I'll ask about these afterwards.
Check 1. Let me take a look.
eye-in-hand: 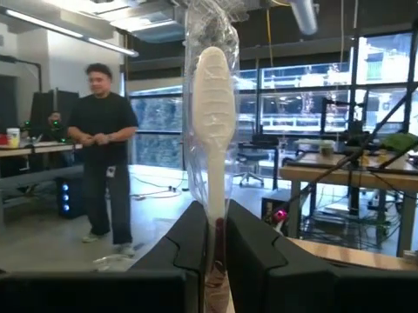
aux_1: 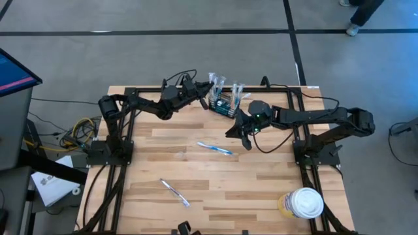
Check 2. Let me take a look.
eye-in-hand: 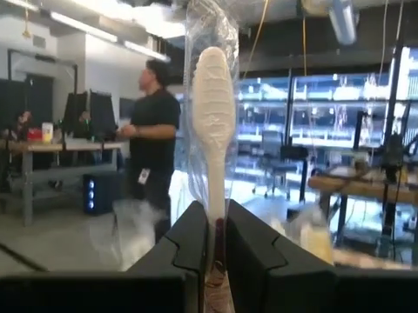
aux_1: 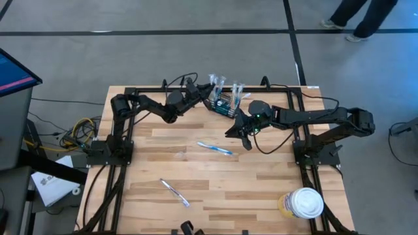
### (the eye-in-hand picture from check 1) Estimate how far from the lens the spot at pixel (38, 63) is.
About 3.77 meters from the camera.

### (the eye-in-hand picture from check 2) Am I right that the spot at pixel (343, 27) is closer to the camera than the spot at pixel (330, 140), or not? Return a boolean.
True

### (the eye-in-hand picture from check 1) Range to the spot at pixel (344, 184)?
Around 1.62 meters.

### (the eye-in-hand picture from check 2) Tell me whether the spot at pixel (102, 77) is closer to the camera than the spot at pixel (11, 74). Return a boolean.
False

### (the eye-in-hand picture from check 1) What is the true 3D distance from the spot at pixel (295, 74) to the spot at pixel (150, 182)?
About 2.91 meters.

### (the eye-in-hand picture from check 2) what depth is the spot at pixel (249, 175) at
It's 4.73 meters away.

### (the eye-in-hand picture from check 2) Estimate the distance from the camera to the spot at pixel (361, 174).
The camera is 1.84 meters from the spot at pixel (361, 174).

